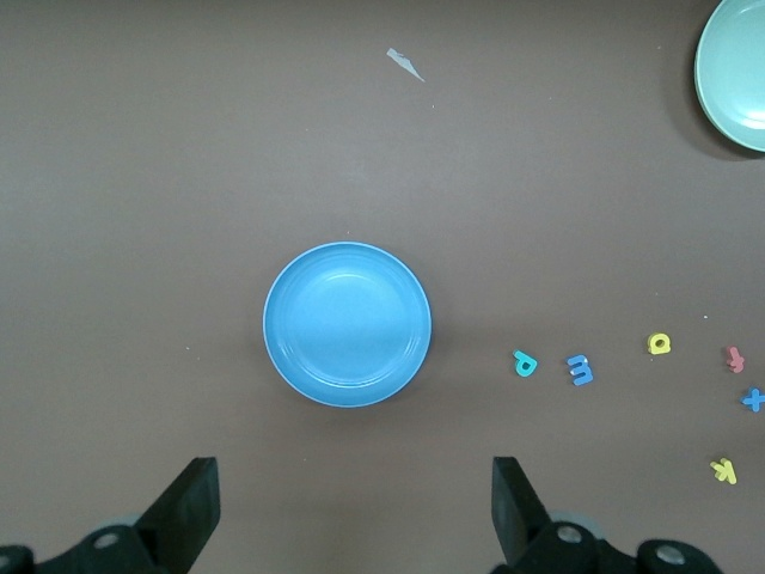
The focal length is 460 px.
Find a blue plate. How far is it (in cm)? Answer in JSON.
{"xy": [347, 316], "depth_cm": 56.3}
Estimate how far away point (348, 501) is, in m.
0.594
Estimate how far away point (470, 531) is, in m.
0.597
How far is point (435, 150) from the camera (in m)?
0.546
